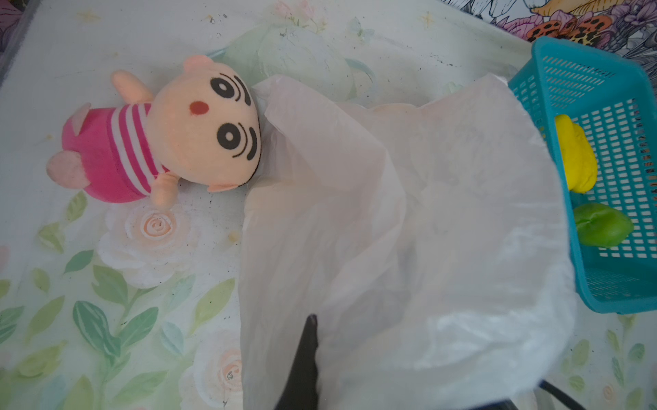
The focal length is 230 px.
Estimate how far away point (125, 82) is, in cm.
23.2
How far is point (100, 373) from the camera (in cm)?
23.1
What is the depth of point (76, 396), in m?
0.225
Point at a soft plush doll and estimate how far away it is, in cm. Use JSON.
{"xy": [188, 134], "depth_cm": 20.2}
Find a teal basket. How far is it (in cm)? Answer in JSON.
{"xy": [578, 81], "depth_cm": 40.7}
